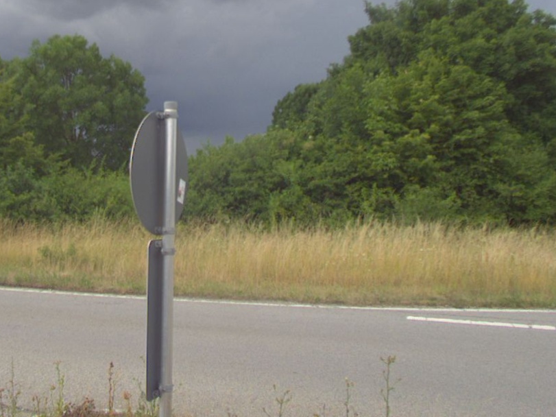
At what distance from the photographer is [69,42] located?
2734 cm

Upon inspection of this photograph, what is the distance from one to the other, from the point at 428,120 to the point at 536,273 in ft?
40.5

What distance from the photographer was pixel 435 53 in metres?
26.2

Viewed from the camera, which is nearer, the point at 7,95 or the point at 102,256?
the point at 102,256

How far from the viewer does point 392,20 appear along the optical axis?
1161 inches

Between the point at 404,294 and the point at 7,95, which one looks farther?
the point at 7,95

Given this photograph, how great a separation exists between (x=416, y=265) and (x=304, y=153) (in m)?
11.6

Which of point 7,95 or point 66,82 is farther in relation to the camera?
point 66,82

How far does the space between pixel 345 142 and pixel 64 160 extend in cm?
1070

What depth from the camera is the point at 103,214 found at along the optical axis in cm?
1923

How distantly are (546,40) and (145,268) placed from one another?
66.8 ft

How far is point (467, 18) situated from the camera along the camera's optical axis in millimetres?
27403

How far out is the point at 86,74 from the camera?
28427mm

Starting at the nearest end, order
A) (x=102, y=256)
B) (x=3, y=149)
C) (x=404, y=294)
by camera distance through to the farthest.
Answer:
(x=404, y=294)
(x=102, y=256)
(x=3, y=149)

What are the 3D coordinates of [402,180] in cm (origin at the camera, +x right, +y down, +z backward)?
(387, -90, -2376)

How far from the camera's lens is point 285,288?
40.3ft

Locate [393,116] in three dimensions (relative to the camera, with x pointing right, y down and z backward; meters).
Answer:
(3.75, -3.05, -24.59)

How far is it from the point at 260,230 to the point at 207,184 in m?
5.26

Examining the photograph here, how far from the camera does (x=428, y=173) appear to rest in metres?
24.0

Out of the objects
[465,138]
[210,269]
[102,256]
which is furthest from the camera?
[465,138]

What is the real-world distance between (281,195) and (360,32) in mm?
11194

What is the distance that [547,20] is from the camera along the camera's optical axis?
28.5 m

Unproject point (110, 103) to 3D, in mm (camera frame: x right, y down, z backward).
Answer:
(-6528, -4024, -26266)
